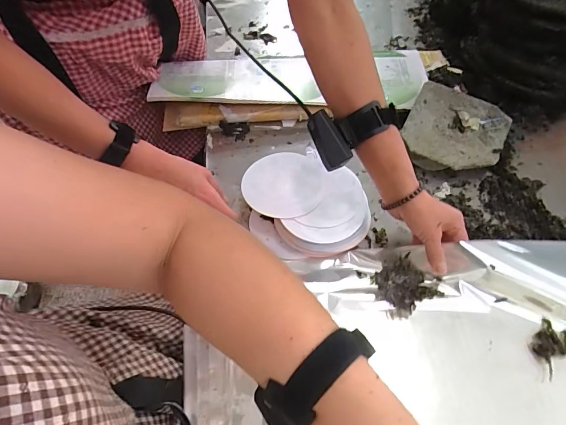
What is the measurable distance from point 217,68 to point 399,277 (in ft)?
1.600

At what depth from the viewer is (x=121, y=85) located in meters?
0.564

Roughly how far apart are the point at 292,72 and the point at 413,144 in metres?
0.297

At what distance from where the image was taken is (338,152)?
43.2 centimetres

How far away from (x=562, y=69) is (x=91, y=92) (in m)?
0.756

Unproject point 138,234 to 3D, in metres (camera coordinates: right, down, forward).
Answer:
(-0.090, 0.014, 0.228)

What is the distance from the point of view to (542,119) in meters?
0.651

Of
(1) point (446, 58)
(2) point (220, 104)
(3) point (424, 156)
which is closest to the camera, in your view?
(3) point (424, 156)

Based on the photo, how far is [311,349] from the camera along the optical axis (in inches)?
8.69

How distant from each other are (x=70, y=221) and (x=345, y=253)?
364 mm

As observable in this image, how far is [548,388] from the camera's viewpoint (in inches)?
16.16

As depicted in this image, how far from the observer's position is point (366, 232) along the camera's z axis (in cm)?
50.4

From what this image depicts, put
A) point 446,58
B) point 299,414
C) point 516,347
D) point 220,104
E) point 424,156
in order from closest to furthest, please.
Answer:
1. point 299,414
2. point 516,347
3. point 424,156
4. point 220,104
5. point 446,58

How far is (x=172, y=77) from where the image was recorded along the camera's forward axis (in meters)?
0.625

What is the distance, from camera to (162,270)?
0.259m

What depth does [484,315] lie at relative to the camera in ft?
1.463

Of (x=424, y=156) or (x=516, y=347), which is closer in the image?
(x=516, y=347)

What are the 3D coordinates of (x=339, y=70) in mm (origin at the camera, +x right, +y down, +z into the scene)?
(70, -176, 451)

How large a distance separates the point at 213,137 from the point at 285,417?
48.4cm

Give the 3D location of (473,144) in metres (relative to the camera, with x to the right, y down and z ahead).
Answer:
(0.297, -0.105, 0.566)

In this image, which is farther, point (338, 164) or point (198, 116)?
point (198, 116)

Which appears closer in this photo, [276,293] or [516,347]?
[276,293]

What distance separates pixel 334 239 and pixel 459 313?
0.177 metres
